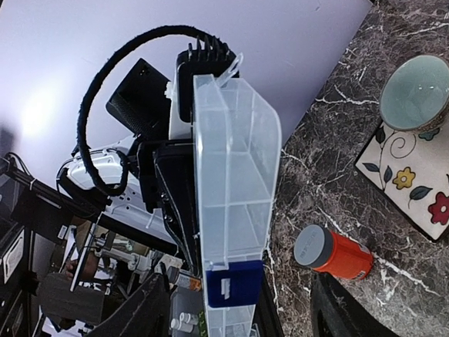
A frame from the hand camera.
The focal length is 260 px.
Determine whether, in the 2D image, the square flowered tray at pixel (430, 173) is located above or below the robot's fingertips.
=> In the 2D image, the square flowered tray at pixel (430, 173) is above the robot's fingertips.
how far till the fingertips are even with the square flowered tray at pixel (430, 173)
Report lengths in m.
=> 0.179 metres forward.
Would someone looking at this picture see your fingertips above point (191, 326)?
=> Yes.
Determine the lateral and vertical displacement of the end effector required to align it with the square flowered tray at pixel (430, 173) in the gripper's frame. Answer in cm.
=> Move the gripper 24.5 centimetres to the right and 5.7 centimetres down.
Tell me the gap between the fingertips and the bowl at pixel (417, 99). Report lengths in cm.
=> My estimate: 35.2 centimetres.
